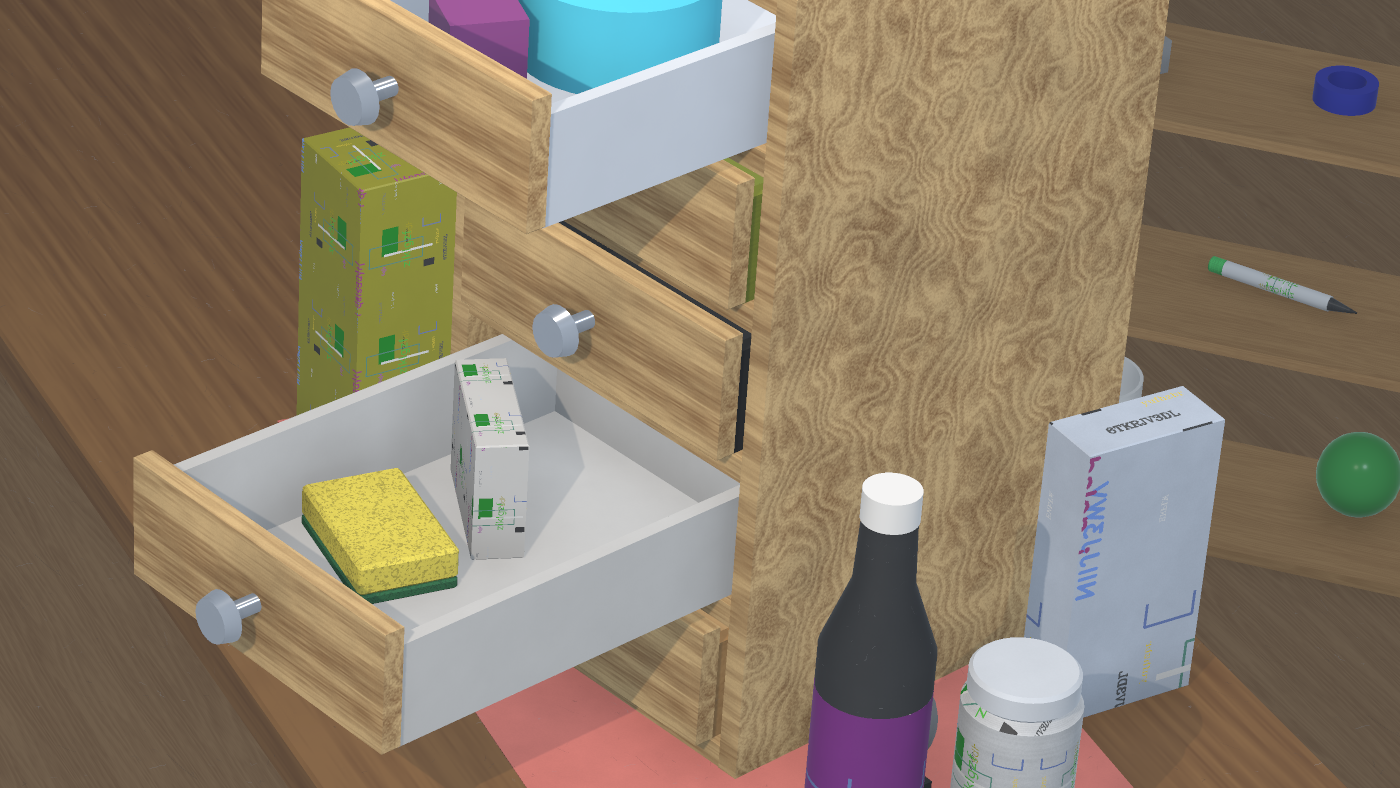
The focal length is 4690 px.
In camera coordinates, the bottle near 876,655 has a depth of 2.31 m.
The sponge near 380,536 lies at a distance from the jar near 1019,717 of about 0.34 m.
The estimated depth of point 854,572 from the camera is 2.31 m.
From the viewpoint of this photo, the jar near 1019,717 is 2.33 m away.
